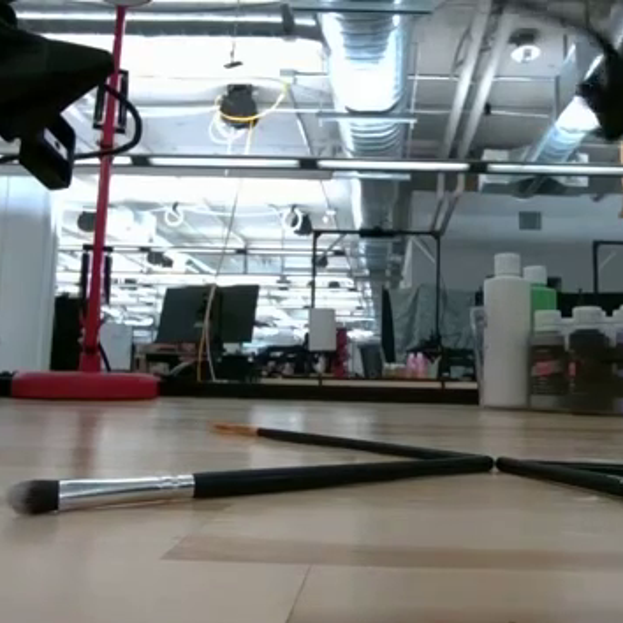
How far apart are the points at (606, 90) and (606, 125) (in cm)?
2.1
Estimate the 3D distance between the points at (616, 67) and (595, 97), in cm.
2.3
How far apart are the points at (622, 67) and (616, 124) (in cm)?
4.9
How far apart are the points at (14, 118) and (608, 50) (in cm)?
35.4
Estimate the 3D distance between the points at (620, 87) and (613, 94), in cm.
1.5
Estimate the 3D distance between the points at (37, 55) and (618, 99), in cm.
34.2
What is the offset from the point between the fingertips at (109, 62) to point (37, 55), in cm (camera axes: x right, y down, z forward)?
-3.8, 0.2, -1.3
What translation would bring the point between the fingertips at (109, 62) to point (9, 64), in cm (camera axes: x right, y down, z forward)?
-5.4, 0.7, -1.5
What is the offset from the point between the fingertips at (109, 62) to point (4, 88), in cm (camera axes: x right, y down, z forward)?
-5.3, 2.5, -2.1
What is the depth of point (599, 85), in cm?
30.6
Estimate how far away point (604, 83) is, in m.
0.297
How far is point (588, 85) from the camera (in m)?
0.309
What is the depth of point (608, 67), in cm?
29.7
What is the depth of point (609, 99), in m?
0.313
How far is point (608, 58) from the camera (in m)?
0.295
